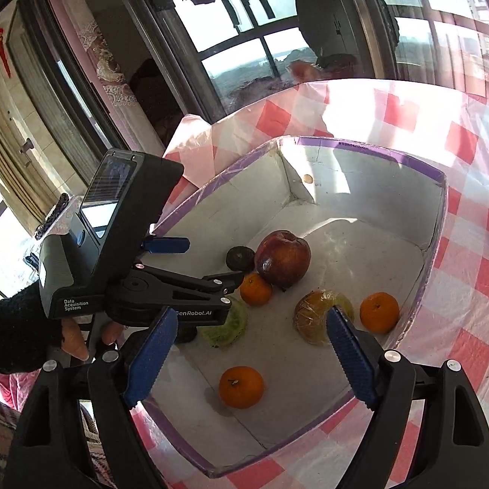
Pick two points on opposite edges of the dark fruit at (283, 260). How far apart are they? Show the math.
Real size ≈ 6.2 cm
Opposite edges: (258, 246), (305, 272)
Size in the image = sqrt((305 - 258)^2 + (272 - 246)^2) = 54 px
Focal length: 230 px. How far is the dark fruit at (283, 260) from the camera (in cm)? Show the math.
Depth = focal length * real size / size in the image = 230 * 6.2 / 54 = 26.4 cm
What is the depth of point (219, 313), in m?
0.159
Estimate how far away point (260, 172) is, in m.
0.318
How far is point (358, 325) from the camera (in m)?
0.216
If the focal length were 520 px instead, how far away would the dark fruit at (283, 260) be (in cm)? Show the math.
Depth = focal length * real size / size in the image = 520 * 6.2 / 54 = 59.7 cm
